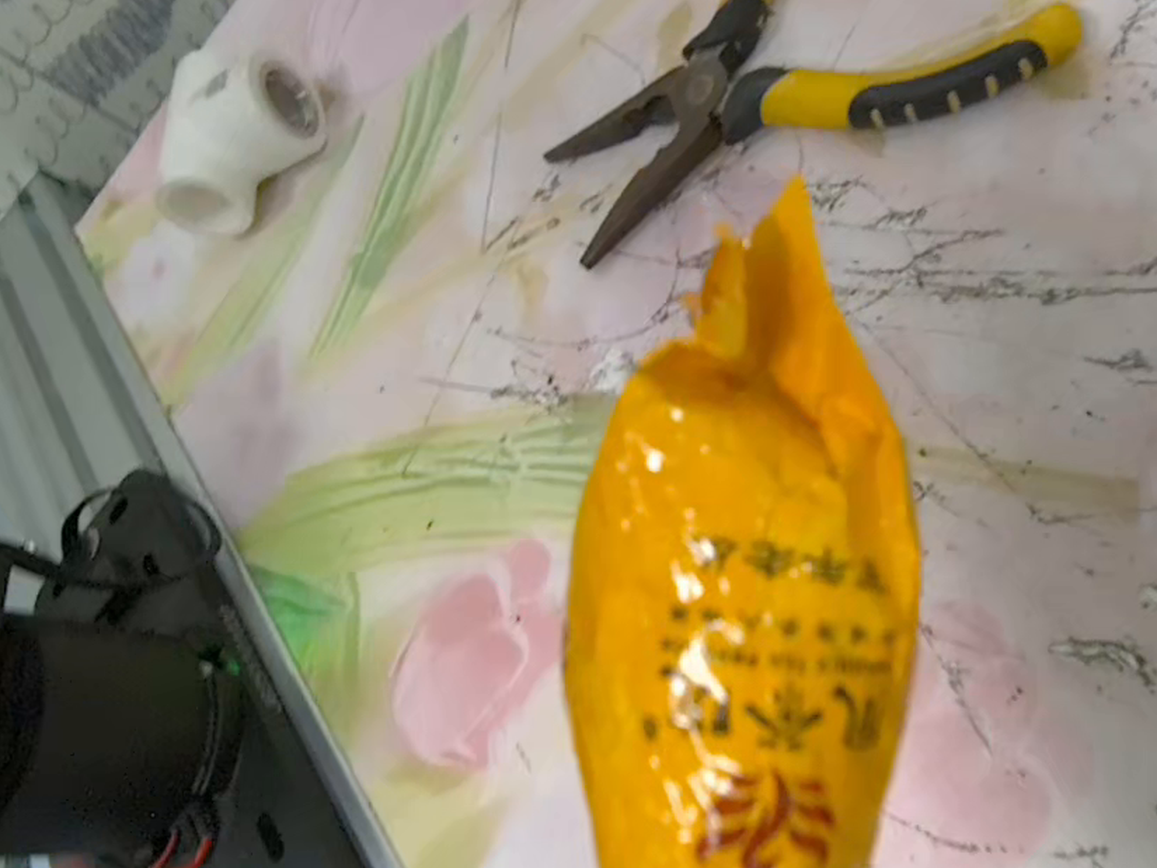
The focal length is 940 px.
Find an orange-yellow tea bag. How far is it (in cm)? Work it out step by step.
Position in the image: (748, 537)
Endpoints: (571, 718), (898, 738)
Apparent span = sqrt((898 - 571)^2 + (738 - 718)^2) = 328 px
Physical span: about 2.6 cm
Depth = focal length * physical span / apparent span = 940 * 2.6 / 328 = 7.5 cm
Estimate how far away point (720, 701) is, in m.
0.068
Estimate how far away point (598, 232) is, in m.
0.298
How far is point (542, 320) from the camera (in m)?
0.298
